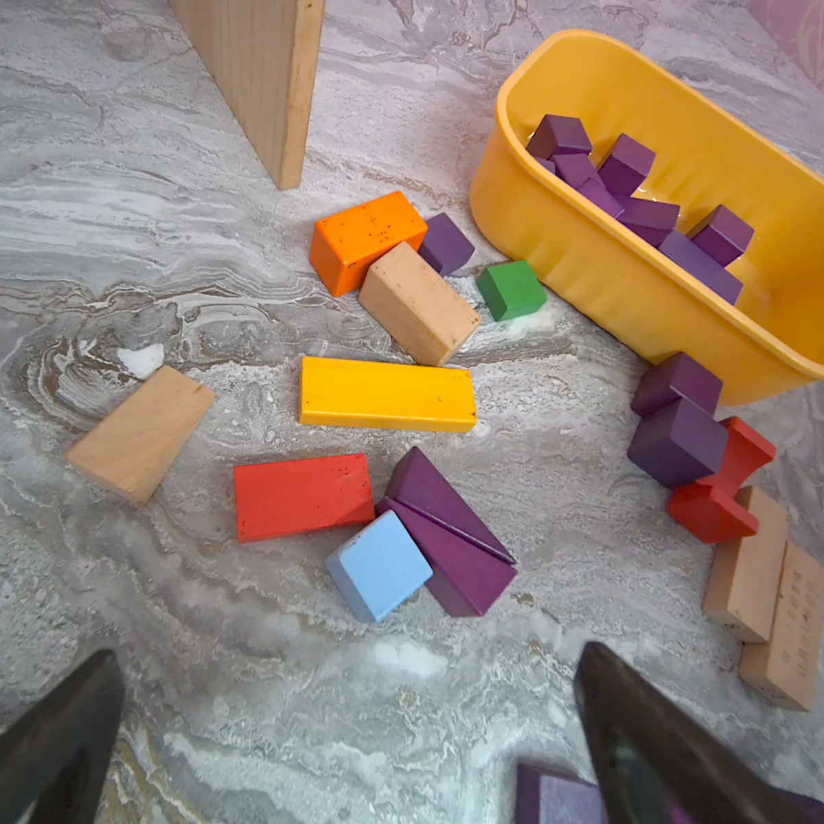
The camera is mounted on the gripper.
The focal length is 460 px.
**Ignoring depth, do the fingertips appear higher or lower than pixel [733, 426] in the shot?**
lower

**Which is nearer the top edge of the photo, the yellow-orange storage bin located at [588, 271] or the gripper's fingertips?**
the yellow-orange storage bin located at [588, 271]

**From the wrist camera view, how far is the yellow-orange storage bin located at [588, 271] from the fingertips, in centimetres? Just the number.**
25.2

